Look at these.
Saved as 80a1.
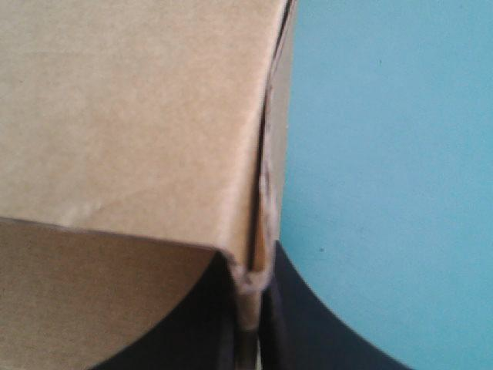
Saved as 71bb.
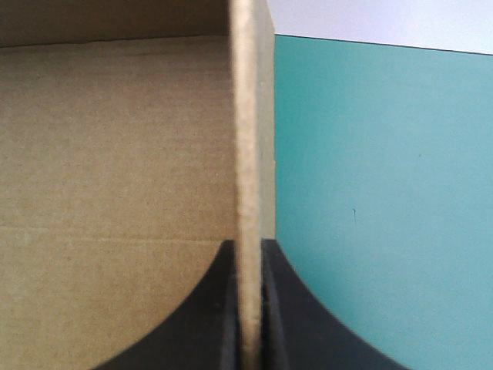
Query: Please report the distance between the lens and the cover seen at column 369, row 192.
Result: About 38.9 cm.
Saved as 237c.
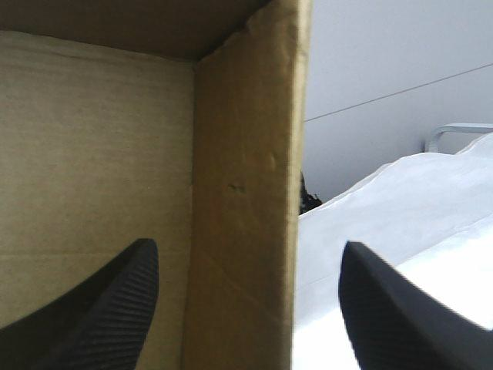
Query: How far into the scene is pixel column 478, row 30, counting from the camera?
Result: Pixel column 478, row 30 sits about 51.8 cm away.
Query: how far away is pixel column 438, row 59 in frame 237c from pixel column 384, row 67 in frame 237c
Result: Best guess: 8.8 cm.
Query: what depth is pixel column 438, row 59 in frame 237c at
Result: Approximately 49.6 cm.
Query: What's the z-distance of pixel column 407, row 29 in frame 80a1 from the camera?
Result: Approximately 33.6 cm.
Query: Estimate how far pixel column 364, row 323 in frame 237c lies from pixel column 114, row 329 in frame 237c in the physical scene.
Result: approx 6.3 cm
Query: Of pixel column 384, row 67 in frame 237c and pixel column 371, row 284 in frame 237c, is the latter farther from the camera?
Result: no
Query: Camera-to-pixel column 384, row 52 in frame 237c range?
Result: It's roughly 46.4 cm from the lens.
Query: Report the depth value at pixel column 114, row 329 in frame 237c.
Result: I'd estimate 8.7 cm.
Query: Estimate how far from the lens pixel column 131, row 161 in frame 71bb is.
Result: About 16.3 cm.
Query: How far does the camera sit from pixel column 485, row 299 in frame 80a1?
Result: 30.6 cm.
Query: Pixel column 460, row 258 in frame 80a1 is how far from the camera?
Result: It's roughly 31.1 cm from the lens.
